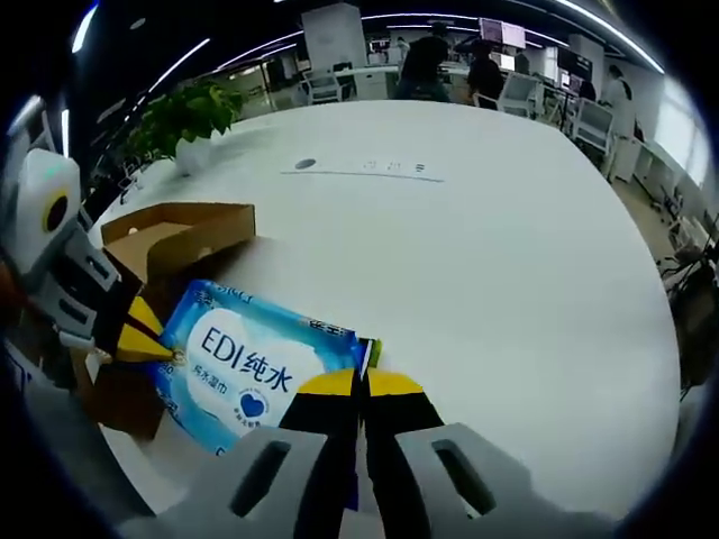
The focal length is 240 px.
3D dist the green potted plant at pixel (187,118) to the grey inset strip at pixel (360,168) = 53.0 cm
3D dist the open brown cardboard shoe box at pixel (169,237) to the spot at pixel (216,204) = 15.0 cm
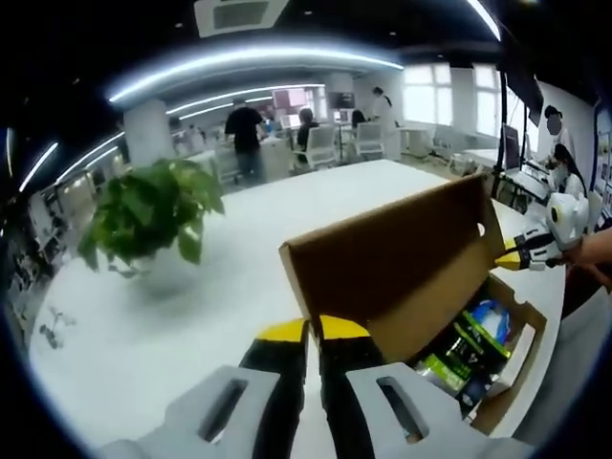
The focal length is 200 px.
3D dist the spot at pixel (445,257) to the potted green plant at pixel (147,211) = 41.9 cm
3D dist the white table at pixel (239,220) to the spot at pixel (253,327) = 43.2 cm
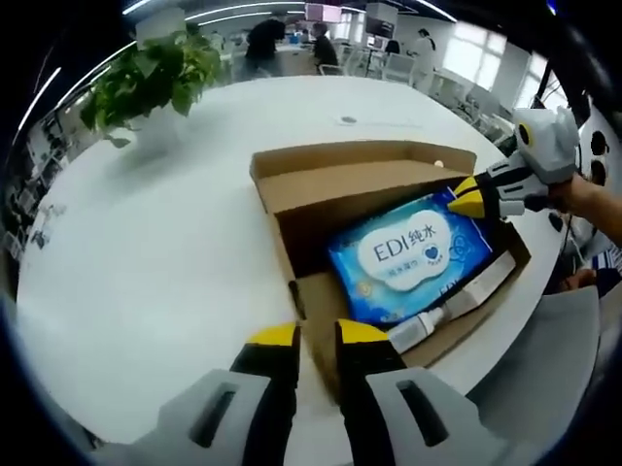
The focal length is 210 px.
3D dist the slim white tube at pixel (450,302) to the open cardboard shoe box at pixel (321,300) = 14.6 cm
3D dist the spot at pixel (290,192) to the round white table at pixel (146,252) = 23.9 cm
